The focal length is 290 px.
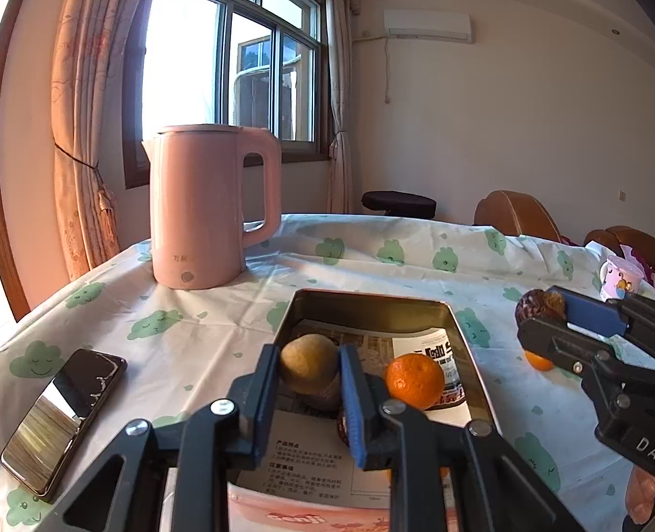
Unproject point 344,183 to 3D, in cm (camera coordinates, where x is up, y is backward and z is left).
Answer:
(69.6, -236.7, -14.6)

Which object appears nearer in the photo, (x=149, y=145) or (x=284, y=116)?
(x=149, y=145)

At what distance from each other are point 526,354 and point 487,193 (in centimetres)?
243.9

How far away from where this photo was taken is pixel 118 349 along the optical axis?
0.223 metres

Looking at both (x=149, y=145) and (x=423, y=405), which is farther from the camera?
(x=149, y=145)

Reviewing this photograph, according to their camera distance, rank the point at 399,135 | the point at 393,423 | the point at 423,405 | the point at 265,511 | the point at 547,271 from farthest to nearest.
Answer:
the point at 399,135, the point at 547,271, the point at 423,405, the point at 265,511, the point at 393,423

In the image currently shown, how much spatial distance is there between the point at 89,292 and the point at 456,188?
2.619m

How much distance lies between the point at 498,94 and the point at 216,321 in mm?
2751

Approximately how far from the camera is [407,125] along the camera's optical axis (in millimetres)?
2288

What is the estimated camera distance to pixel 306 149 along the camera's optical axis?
2133 mm

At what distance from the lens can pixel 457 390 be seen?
196mm

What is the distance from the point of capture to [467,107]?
2013 mm

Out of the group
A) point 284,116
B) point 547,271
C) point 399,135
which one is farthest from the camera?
point 399,135

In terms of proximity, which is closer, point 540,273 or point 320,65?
point 540,273

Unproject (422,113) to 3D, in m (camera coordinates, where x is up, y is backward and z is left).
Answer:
(1.358, -2.200, -0.860)

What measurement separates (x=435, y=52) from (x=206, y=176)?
267.4 centimetres

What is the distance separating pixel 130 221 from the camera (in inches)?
34.36

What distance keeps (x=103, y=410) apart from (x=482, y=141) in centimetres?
274.6

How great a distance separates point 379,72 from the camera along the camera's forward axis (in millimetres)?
2182

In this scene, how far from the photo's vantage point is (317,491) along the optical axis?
0.424 ft

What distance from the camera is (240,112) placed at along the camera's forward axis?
1455 mm

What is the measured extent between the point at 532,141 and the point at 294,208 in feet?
7.130

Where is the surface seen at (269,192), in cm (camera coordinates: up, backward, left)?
(10.3, -38.4, 7.9)
